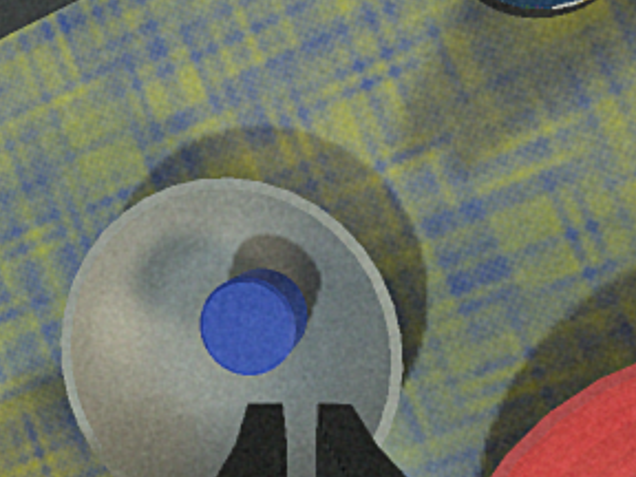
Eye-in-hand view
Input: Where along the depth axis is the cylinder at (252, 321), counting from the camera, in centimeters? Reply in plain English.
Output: Measured from the camera, the cylinder at (252, 321) is 23.3 centimeters away.
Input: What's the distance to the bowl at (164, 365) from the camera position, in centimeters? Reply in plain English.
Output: The bowl at (164, 365) appears at a camera distance of 26.2 centimeters.
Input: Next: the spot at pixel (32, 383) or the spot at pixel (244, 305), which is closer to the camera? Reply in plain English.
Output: In this photo, of the spot at pixel (32, 383) and the spot at pixel (244, 305), the one closer to the camera is the spot at pixel (244, 305).
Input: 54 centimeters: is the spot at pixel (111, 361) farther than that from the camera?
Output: no
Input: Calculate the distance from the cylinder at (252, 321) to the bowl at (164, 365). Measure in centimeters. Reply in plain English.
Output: The segment joining the cylinder at (252, 321) and the bowl at (164, 365) has a length of 4.4 centimeters.
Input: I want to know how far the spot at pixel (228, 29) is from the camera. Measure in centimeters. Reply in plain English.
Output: Relative to the camera, the spot at pixel (228, 29) sits at a depth of 25.4 centimeters.
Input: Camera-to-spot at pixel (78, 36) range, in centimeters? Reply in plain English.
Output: By my estimate, the spot at pixel (78, 36) is 26.1 centimeters from the camera.
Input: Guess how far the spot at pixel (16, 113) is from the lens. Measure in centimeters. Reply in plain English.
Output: The spot at pixel (16, 113) sits 26.7 centimeters from the camera.
